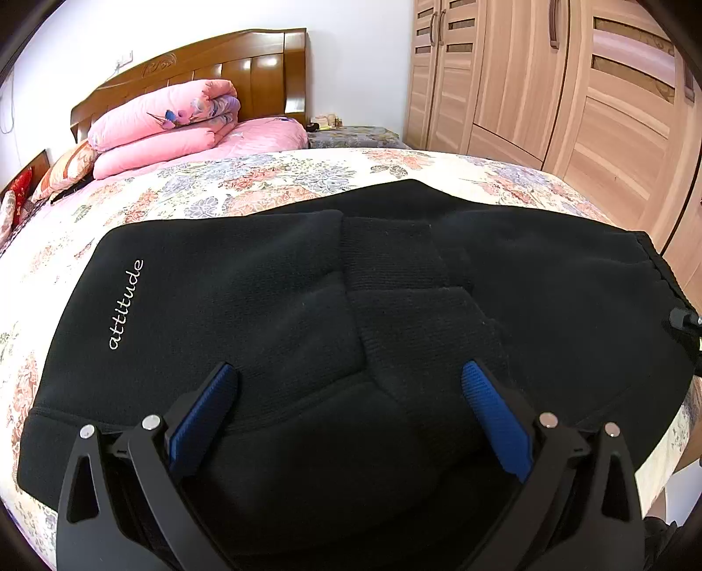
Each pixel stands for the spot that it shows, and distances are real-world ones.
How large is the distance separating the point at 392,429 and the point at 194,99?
112.5 centimetres

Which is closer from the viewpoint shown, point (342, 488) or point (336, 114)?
point (342, 488)

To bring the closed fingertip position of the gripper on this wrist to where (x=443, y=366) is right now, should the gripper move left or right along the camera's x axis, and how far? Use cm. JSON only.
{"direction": "right", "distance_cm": 3.8}

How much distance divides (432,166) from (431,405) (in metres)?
0.38

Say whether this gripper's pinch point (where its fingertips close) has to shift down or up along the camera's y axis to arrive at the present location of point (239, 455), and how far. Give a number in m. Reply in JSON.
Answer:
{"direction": "down", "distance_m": 0.023}

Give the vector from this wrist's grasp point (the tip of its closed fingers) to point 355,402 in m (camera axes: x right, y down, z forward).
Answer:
(0.002, 0.005, -0.039)

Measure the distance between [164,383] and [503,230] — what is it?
255mm

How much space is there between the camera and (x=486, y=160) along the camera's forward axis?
45.7 cm

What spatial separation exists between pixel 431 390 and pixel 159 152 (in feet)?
3.88

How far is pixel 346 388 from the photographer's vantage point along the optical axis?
0.317 ft

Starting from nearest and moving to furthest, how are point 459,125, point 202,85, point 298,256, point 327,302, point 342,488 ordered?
point 342,488, point 327,302, point 298,256, point 202,85, point 459,125

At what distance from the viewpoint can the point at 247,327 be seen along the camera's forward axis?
116 millimetres

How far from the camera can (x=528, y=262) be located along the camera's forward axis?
0.588 ft

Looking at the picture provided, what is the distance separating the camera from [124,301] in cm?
12.5

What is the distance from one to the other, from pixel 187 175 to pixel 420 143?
131.2cm

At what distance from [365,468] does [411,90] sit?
5.810 feet

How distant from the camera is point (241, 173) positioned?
34.1 cm

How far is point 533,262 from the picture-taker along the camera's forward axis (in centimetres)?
18.0

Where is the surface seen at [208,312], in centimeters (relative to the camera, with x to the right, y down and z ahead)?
(-6.9, 1.1, 12.1)

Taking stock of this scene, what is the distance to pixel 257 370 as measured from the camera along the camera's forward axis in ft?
0.34

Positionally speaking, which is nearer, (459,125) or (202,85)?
(202,85)

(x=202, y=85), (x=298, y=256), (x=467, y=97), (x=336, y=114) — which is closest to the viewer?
(x=298, y=256)

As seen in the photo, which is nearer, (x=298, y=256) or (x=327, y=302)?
(x=327, y=302)

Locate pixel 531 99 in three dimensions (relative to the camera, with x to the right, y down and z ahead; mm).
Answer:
(518, -542, 496)

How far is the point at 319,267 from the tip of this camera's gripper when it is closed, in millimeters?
48

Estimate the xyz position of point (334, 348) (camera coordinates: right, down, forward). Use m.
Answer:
(-0.006, 0.023, 0.105)

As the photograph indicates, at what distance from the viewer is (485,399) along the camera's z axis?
0.08m
